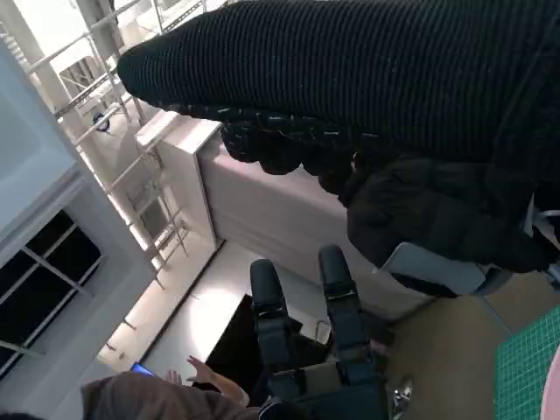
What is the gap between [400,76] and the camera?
0.169 ft

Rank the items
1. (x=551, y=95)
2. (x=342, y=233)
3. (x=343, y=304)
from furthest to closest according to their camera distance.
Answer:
(x=342, y=233) → (x=343, y=304) → (x=551, y=95)

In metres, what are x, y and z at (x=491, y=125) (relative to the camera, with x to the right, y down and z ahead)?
(0.030, -0.012, 0.049)

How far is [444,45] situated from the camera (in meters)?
0.049

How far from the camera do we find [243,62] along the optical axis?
2.39 inches

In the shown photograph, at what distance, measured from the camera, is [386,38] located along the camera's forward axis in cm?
5.2

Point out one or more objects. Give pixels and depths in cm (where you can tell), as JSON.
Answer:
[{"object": "person", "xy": [157, 397]}, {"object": "glove", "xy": [367, 79], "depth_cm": 5.3}]

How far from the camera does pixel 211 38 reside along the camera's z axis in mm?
63

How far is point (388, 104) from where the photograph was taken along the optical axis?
0.054m

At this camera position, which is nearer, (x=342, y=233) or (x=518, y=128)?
(x=518, y=128)

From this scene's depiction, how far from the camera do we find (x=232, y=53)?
0.061 metres

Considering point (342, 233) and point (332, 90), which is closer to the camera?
point (332, 90)

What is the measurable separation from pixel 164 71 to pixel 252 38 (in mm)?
20

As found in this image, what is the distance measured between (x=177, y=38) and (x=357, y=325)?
0.608ft

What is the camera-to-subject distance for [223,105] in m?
0.067

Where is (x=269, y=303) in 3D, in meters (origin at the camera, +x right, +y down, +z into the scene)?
(-0.006, 0.057, 0.213)

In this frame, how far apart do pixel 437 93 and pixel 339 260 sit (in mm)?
185
